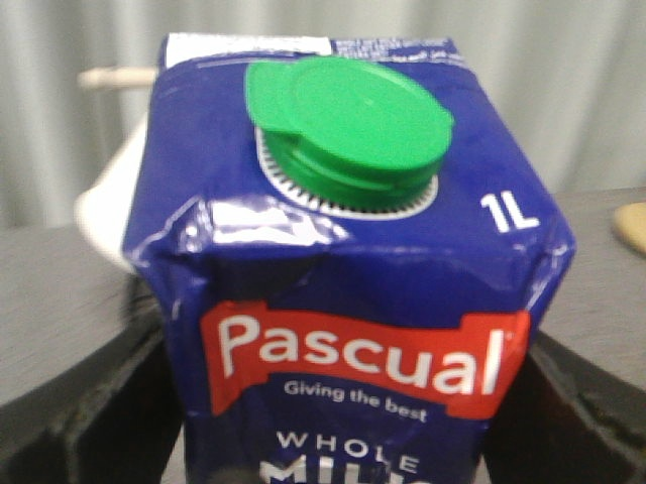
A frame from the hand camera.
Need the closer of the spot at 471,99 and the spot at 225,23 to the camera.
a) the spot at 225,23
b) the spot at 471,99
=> b
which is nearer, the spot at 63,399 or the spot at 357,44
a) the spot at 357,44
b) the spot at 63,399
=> b
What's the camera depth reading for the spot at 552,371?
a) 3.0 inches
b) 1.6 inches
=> a
